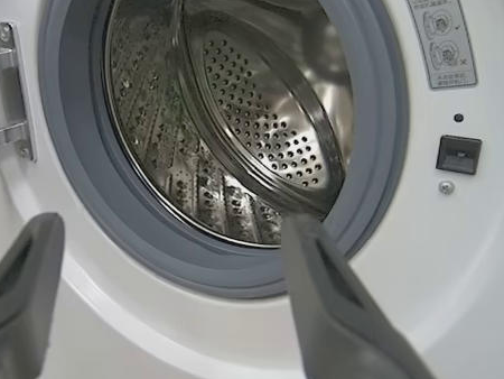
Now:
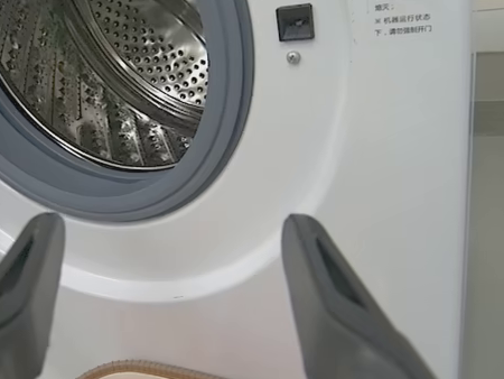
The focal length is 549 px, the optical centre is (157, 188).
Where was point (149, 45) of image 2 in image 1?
[253, 109]
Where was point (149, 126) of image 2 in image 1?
[234, 189]
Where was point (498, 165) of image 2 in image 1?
out of view
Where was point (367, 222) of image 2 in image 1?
[485, 373]
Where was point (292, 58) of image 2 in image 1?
[445, 188]
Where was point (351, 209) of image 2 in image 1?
[472, 350]
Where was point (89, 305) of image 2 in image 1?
[151, 367]
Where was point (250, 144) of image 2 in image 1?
[371, 257]
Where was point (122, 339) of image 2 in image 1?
out of view
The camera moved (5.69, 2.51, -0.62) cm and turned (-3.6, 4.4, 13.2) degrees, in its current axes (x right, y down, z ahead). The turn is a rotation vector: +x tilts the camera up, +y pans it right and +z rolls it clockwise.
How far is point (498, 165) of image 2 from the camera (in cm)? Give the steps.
In image 1: out of view, so can't triangulate
Depth ≈ 99.0 cm
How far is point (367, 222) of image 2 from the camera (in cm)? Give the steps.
In image 1: (485, 373)
Lens distortion: small
Without the rotation = (485, 373) rotated by (3.6, -4.4, -13.2) degrees = (454, 259)
Disparity in x = 454 - 367 = 87 px
Pixels from centre = 454 - 157 = 297 px
Depth = (focal length * move right - pixels from centre * move ahead) / disparity = (549 * 5.69 - 297 * (-0.62)) / 87 = (3123.81 - (-184.14)) / 87 = 3307.95 / 87 = 38.0 cm
